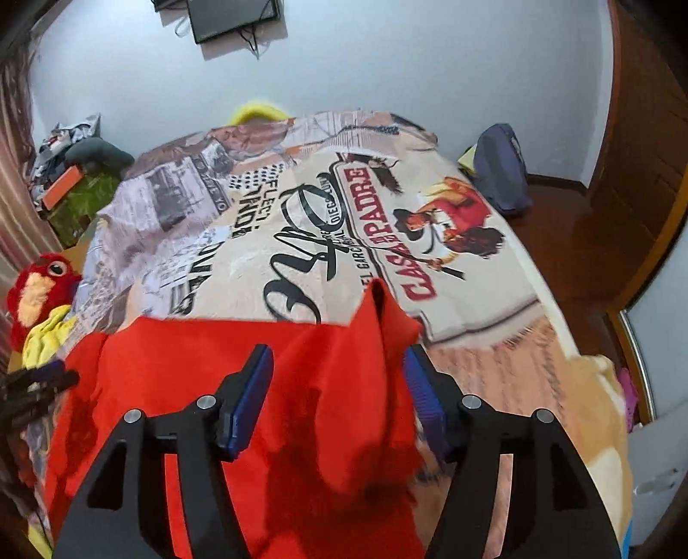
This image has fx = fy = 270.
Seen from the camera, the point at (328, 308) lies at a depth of 23.4 cm.
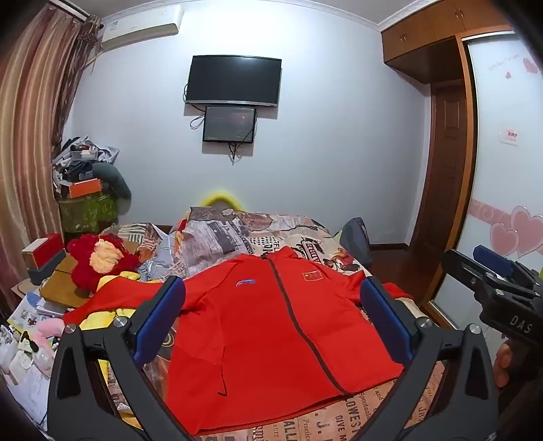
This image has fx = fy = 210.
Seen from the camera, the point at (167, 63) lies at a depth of 124.0 cm.
